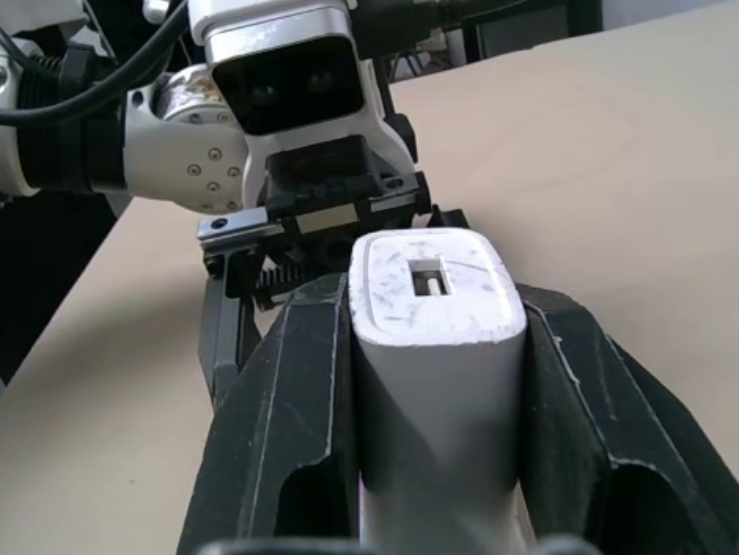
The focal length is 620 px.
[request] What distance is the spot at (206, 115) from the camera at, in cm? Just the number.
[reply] 26.8
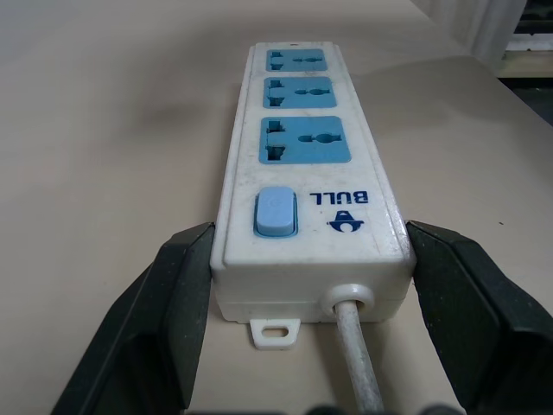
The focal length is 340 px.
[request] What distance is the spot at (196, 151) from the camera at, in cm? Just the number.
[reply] 18.4
